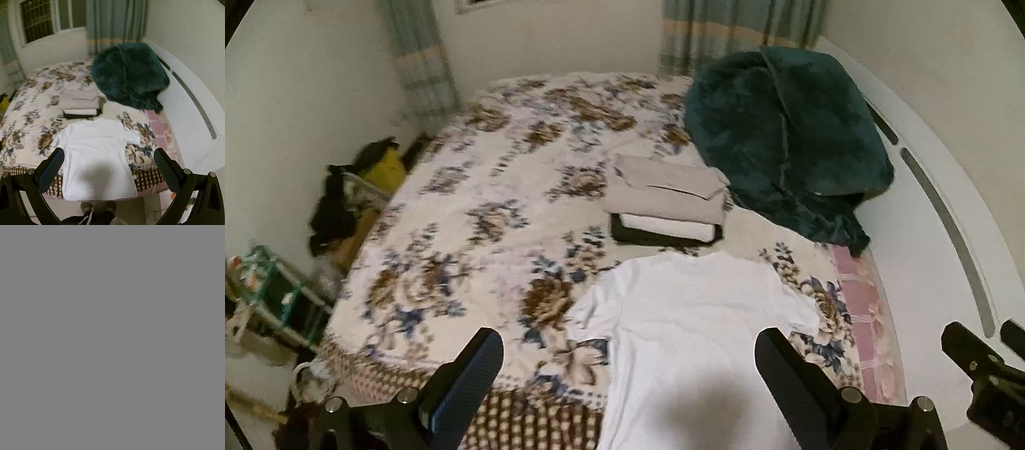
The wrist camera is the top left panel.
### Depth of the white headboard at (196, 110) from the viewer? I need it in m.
Roughly 0.546 metres from the viewpoint.

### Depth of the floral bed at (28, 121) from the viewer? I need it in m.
Roughly 0.735 metres from the viewpoint.

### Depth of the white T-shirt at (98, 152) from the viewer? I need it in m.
Roughly 0.636 metres from the viewpoint.

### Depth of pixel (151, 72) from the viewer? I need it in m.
Roughly 0.842 metres from the viewpoint.

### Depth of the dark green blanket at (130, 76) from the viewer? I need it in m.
Roughly 0.902 metres from the viewpoint.

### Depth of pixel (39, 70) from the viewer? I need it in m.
Roughly 1.263 metres from the viewpoint.

